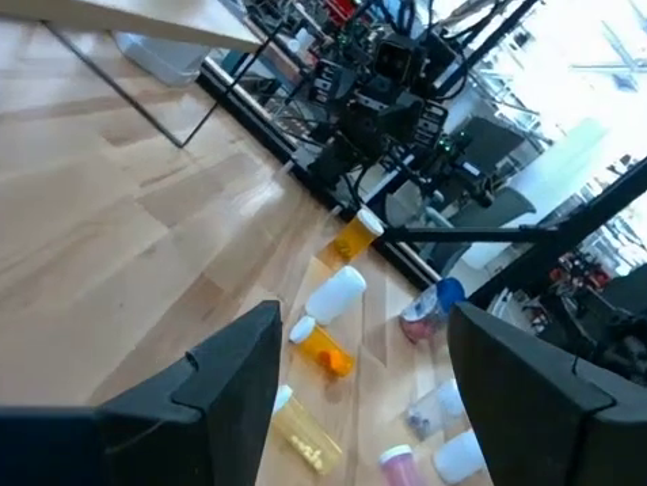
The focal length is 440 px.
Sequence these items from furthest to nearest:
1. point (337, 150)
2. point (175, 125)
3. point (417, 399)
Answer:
1. point (337, 150)
2. point (175, 125)
3. point (417, 399)

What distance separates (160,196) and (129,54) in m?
0.29

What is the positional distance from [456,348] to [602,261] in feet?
16.31

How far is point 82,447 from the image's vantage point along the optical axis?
0.04 metres

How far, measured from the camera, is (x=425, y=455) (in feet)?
1.38

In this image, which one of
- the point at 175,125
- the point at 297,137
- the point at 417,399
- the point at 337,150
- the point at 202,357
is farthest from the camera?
the point at 297,137

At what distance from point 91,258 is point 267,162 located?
1.375 feet

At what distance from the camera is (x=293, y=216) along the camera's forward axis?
1.998 ft

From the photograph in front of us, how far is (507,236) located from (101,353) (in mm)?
652

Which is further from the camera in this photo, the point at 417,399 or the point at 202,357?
the point at 417,399

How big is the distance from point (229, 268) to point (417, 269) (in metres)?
0.47

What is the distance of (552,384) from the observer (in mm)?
65

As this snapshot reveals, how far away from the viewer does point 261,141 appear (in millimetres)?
732

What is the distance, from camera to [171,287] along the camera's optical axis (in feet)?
1.10

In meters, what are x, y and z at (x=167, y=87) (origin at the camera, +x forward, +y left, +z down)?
(0.610, 0.215, -0.214)

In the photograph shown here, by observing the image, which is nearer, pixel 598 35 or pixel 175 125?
pixel 175 125

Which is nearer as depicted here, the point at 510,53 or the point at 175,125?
the point at 175,125

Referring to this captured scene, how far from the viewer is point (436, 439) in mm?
459

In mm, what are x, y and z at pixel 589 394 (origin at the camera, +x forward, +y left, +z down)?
(62, -38, 22)

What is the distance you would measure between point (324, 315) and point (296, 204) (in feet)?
0.80

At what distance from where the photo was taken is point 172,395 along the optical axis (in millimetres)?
62

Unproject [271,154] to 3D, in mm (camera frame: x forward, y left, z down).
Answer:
(728, 85, -146)

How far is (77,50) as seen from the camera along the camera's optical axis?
0.50 metres
